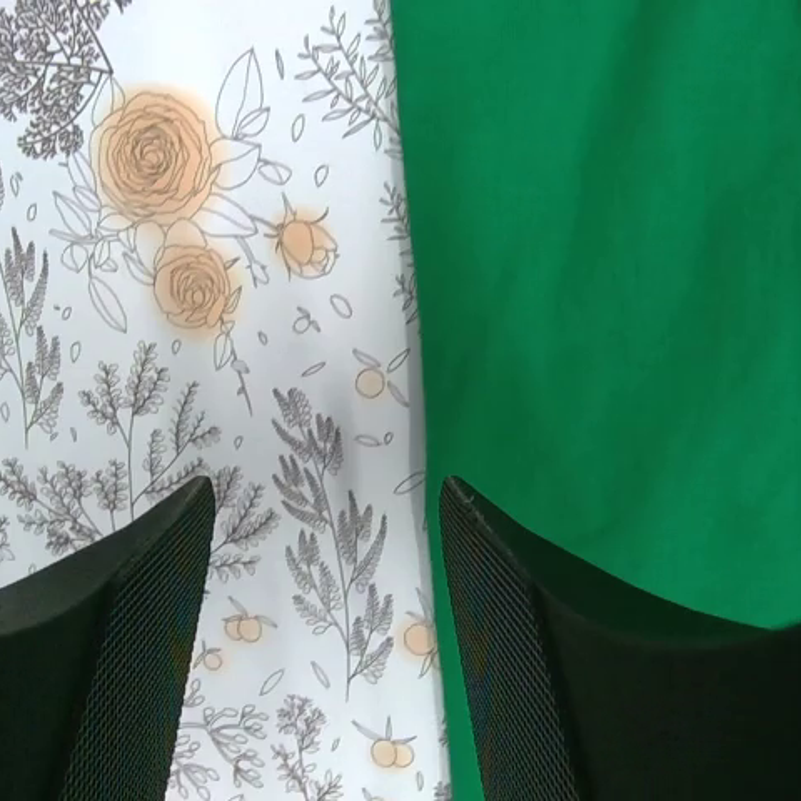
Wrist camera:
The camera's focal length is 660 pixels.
I need to line up with the green fabric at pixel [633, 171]. How far sideways, in centimetres? A rough figure will do. Return JSON. Positive means left. -> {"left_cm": -8}
Is the green fabric beyond where the jaws end up after a 5.1 cm advance along their pointing direction? Return JSON. -> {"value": true}
